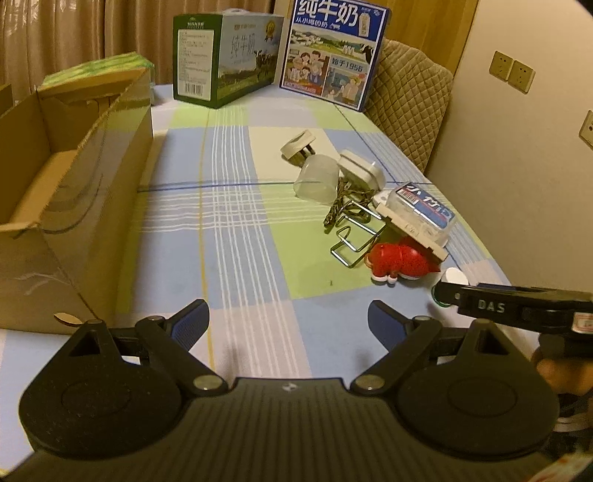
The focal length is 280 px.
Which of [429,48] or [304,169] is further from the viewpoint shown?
[429,48]

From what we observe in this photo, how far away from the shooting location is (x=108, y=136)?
0.188m

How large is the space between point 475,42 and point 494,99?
0.232 metres

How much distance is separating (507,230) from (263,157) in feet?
2.543

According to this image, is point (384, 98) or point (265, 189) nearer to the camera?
point (265, 189)

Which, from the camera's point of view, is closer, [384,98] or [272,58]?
[272,58]

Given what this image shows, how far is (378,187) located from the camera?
1.134ft

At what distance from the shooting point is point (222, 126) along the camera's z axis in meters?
0.454

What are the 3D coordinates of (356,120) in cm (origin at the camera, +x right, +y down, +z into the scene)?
(14.9, -25.8, 57.0)

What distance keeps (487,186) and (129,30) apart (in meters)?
1.690

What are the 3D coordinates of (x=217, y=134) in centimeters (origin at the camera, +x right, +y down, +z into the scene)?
(-12.1, -17.0, 43.1)

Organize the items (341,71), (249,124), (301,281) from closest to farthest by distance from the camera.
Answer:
(301,281), (249,124), (341,71)

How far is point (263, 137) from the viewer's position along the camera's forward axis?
443 mm

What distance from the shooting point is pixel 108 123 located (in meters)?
0.185

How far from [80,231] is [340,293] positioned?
0.733ft

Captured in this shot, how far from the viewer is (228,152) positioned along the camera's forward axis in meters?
0.396

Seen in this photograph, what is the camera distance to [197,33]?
39.7cm

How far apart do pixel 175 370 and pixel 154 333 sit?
0.91 inches

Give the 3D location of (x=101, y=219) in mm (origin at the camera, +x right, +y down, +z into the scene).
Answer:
(-150, -13, 185)

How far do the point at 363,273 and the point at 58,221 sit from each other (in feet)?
0.869

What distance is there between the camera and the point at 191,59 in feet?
1.447

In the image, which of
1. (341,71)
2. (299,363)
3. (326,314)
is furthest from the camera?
(341,71)

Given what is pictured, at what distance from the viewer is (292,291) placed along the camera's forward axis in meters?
0.249
